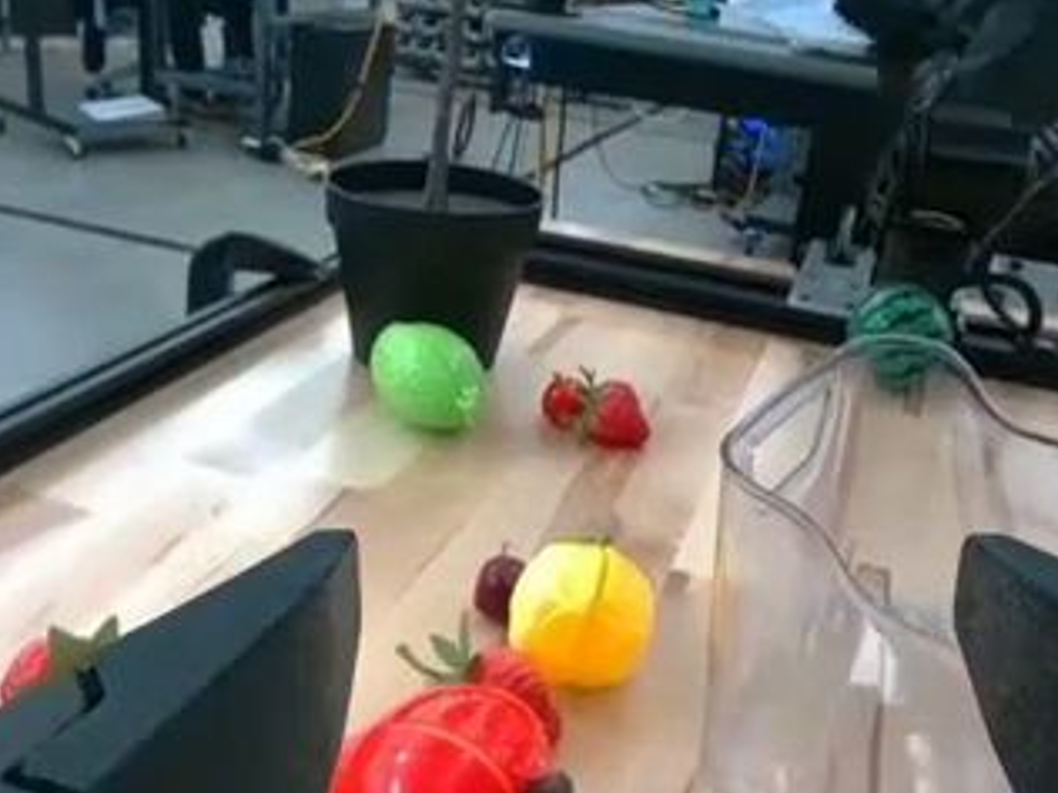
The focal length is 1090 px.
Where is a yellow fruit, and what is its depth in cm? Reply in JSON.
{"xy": [580, 597], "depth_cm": 36.4}
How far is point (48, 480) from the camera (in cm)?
45.8
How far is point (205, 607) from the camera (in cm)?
8.5
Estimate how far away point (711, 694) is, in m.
0.330
